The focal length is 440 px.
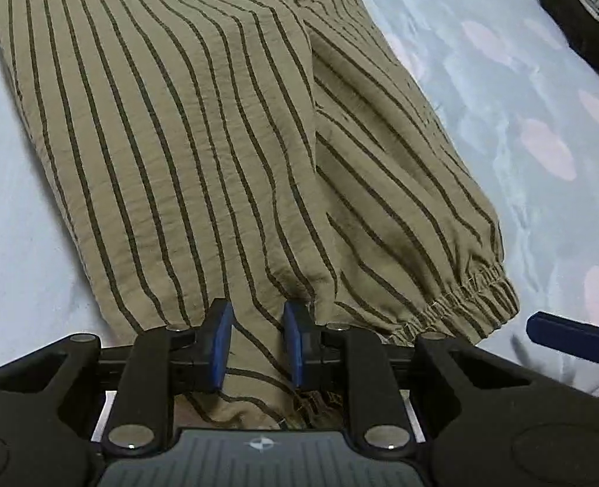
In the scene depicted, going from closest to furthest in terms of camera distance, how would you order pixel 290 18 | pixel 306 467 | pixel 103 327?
pixel 306 467 → pixel 103 327 → pixel 290 18

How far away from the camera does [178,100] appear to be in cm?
17.7

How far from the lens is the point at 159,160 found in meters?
0.17

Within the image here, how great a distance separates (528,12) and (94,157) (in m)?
0.63

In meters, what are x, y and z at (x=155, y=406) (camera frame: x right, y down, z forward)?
(-0.024, 0.028, 0.068)

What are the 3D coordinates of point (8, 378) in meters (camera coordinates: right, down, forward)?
(-0.055, 0.028, 0.068)

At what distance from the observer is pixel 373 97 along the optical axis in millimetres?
219

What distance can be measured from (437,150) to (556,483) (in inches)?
7.30

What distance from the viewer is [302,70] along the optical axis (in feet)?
0.65

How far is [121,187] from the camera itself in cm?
15.8

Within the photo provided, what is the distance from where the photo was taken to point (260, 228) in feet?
0.56

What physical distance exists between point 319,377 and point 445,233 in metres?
0.10

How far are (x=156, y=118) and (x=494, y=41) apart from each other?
0.40 m

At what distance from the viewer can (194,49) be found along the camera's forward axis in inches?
7.50

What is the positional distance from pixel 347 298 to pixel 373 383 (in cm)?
9.3

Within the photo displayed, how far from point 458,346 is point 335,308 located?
72mm

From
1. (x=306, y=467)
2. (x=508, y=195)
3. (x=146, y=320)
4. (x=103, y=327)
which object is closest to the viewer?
(x=306, y=467)

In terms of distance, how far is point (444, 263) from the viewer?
17.3cm

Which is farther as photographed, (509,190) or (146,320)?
(509,190)

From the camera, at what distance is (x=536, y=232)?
0.919 ft

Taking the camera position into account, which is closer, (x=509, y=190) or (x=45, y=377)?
(x=45, y=377)

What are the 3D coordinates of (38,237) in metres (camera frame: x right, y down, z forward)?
(-0.120, -0.001, 0.177)

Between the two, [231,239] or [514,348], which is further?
[514,348]
